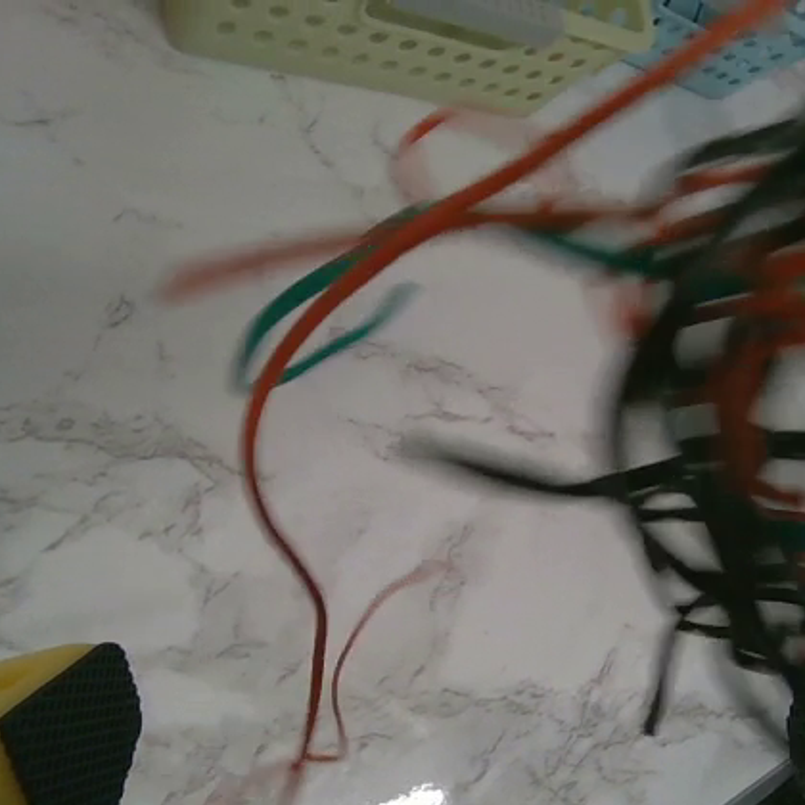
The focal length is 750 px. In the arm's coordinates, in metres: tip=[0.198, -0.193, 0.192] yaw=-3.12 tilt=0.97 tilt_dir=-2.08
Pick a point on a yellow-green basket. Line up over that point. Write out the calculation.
Yellow-green basket: at (365, 43)
Going straight down, the gripper lands at: (127, 678)
Offset right in the image ≈ 0.050 m
Offset up in the image ≈ 0.250 m
Image right, in the arm's axes = (cos(yaw), sin(yaw)) = (cos(-3.12), sin(-3.12)) = (-1.000, -0.022)
Image up, in the arm's axes = (-sin(yaw), cos(yaw)) = (0.022, -1.000)
Move = offset right × image right + offset up × image up = 0.050 × (-1.000, -0.022) + 0.250 × (0.022, -1.000) = (-0.045, -0.251) m
Target = tip + move = (0.198, -0.193) + (-0.045, -0.251) = (0.153, -0.444) m
Distance to move = √((-0.045)² + (-0.251)²) = 0.255 m
Lined up before the move (within 0.02 m)? 0.255 ≥ 0.02, so no
